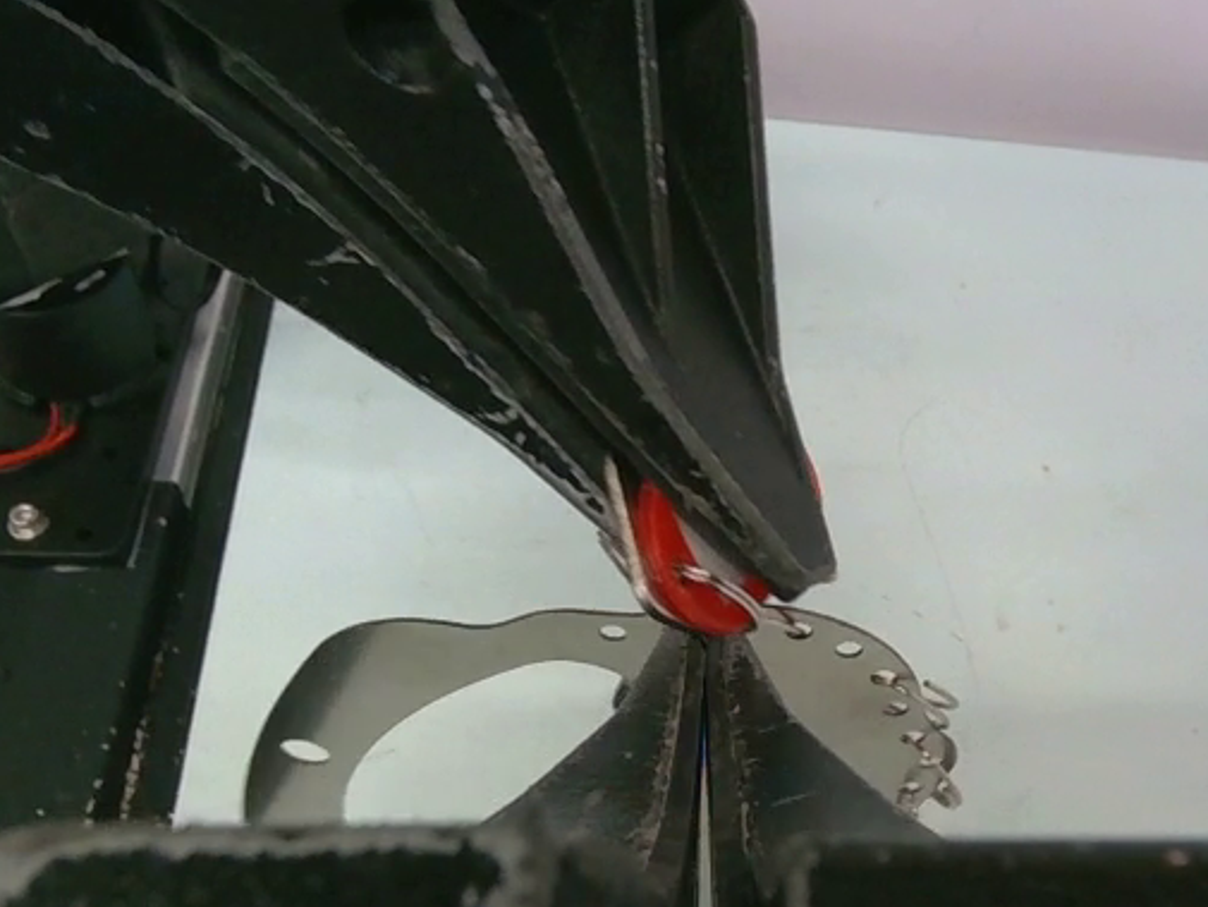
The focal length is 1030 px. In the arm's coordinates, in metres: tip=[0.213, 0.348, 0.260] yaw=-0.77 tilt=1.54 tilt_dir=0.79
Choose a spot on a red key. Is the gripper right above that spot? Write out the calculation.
Red key: pixel (661, 539)
Spot straight below the gripper: (705, 648)
Error right in the picture ≈ -0.011 m
Error up in the picture ≈ -0.005 m (measured in the arm's xy plane; from this camera angle, the point appears above the landing spot)
Picture right, in the arm's axes = (cos(yaw), sin(yaw)) = (cos(-0.77), sin(-0.77)) = (0.718, -0.696)
Picture up, in the arm's axes = (-sin(yaw), cos(yaw)) = (0.696, 0.718)
Move = error right × picture right + error up × picture up = -0.011 × (0.718, -0.696) + (-0.005) × (0.696, 0.718) = (-0.011, 0.004) m
New position = tip + move = (0.213, 0.348) + (-0.011, 0.004) = (0.202, 0.352) m
Distance to move = √((-0.011)² + 0.004²) = 0.012 m
Lined up (within 0.02 m)? 0.012 < 0.02, so yes
